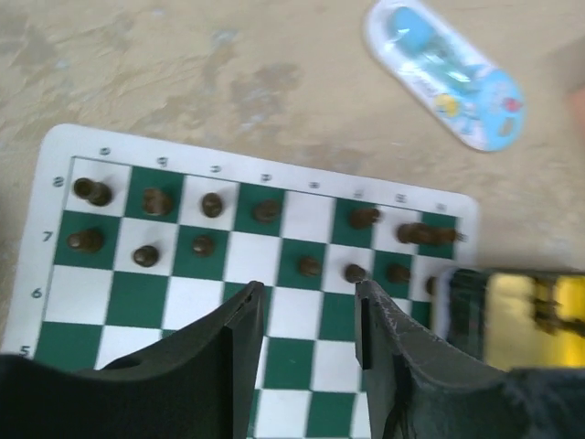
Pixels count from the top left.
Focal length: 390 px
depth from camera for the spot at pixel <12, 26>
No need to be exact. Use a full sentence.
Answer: Looking through the camera, the spot at pixel <12, 26> is about 29 cm away.
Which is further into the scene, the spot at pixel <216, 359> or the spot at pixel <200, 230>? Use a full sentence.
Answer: From the camera's viewpoint, the farther of the spot at pixel <216, 359> and the spot at pixel <200, 230> is the spot at pixel <200, 230>.
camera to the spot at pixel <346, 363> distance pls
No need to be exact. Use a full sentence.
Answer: In camera coordinates, the spot at pixel <346, 363> has a depth of 30 cm.
